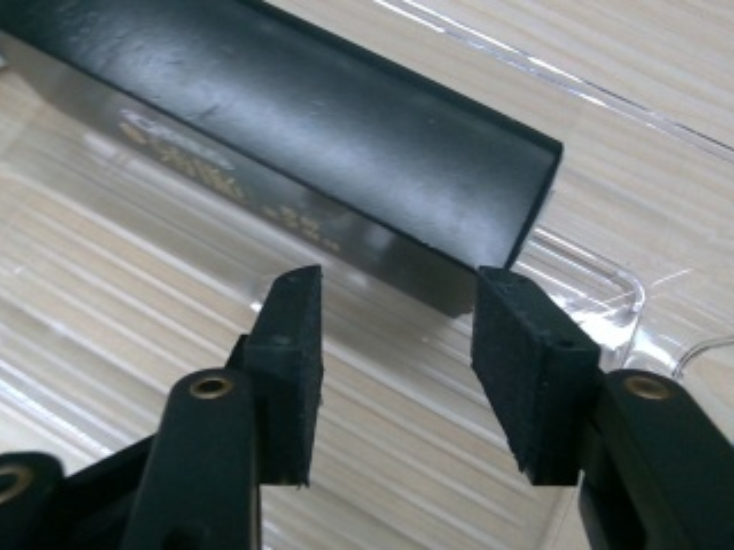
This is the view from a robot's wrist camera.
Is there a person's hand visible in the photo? No, there is no hand in view.
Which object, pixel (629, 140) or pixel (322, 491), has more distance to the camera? pixel (629, 140)
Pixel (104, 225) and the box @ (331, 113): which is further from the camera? pixel (104, 225)
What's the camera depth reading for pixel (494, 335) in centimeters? 9.0
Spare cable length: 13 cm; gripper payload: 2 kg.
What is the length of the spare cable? The spare cable is 13 cm long.
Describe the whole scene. Two black gripper jaws reach in from the bottom of the view, with a gap between them. Beyond them is a dark, long box-shaped object with faint light-coloured printing on its side, along with some clear plastic. The surface underneath is pale with a wood-like grain.
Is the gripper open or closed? The gripper is open.
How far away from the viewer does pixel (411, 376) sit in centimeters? 18.3
